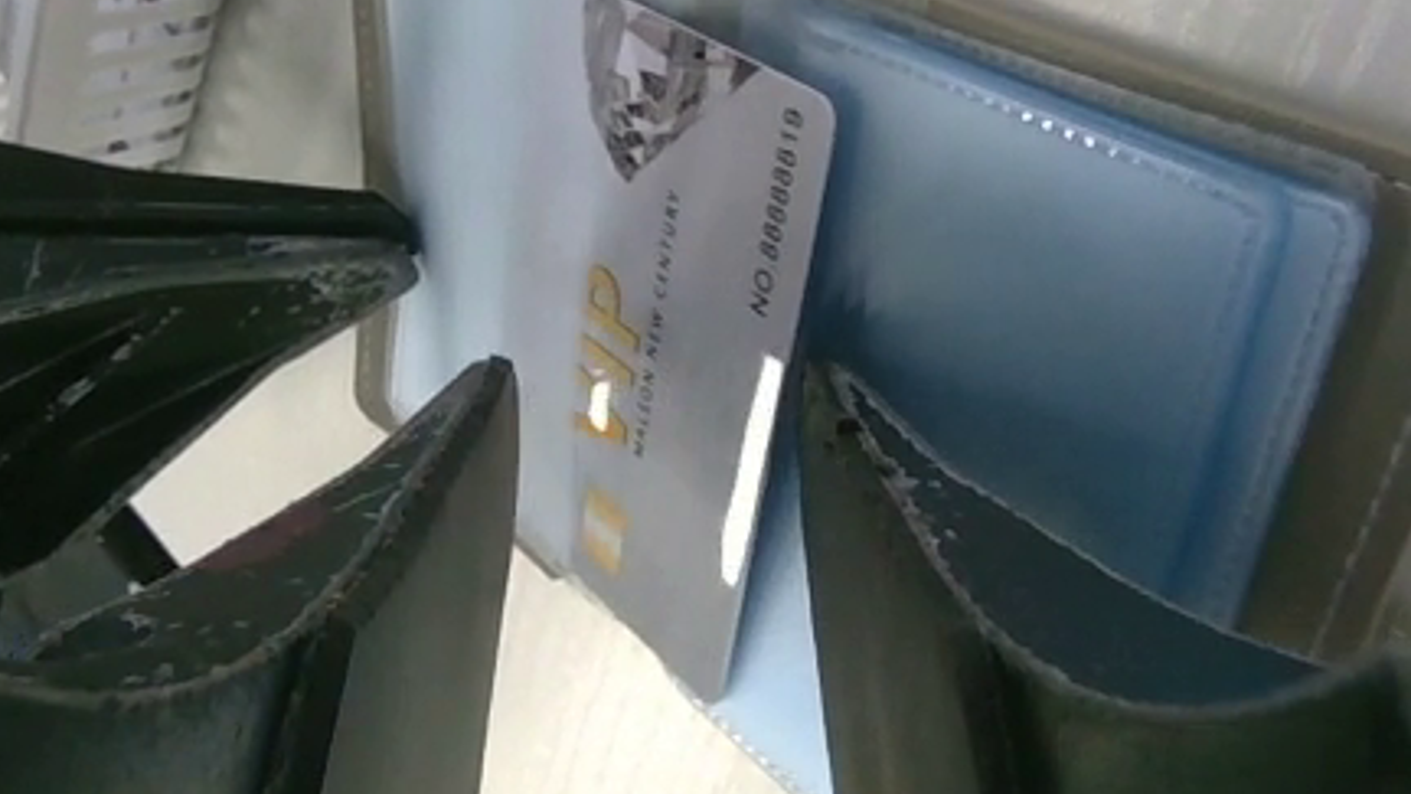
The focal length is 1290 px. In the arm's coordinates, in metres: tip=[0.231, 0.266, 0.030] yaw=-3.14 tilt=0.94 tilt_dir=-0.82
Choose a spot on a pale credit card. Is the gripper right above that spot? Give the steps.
Pale credit card: pixel (667, 210)
Where the gripper would land: (696, 373)
Offset right in the picture ≈ -0.005 m
Offset up in the picture ≈ 0.019 m
Picture right, in the arm's axes = (cos(yaw), sin(yaw)) = (cos(-3.14), sin(-3.14)) = (-1.000, -0.002)
Picture up, in the arm's axes = (-sin(yaw), cos(yaw)) = (0.002, -1.000)
Move = offset right × picture right + offset up × picture up = -0.005 × (-1.000, -0.002) + 0.019 × (0.002, -1.000) = (0.005, -0.019) m
New position = tip + move = (0.231, 0.266) + (0.005, -0.019) = (0.236, 0.247) m
Length of the move = √(0.005² + (-0.019)²) = 0.01965 m
Lined up (within 0.02 m)? 0.01965 < 0.02, so yes
